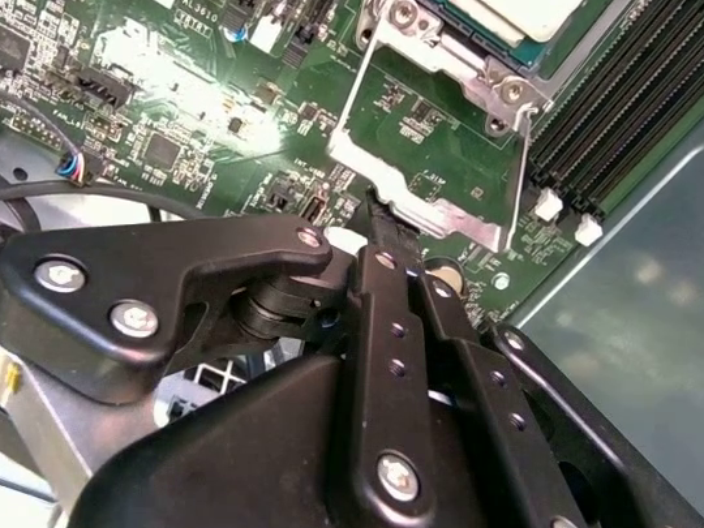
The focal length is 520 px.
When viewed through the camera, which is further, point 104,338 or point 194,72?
point 194,72

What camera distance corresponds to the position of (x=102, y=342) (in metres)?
0.064

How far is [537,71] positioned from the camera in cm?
17.7

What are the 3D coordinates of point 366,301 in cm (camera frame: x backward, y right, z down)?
(-10.0, 0.3, 0.7)

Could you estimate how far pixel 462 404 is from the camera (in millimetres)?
91

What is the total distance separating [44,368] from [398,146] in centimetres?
15.0

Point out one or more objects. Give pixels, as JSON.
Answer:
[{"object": "thin metal cpu cover", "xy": [426, 207]}]

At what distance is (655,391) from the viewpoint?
9.08 inches

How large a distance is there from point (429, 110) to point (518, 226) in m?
0.062

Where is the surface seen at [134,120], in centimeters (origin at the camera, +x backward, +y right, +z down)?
(-18.6, -7.9, -5.2)

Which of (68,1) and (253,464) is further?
(68,1)

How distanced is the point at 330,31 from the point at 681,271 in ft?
0.461

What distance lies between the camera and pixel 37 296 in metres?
0.065

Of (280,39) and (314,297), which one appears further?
(280,39)

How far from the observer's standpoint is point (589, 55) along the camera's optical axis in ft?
0.577

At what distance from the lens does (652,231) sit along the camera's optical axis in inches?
7.48

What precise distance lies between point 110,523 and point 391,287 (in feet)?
0.237

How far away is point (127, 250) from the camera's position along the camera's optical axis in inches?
3.19
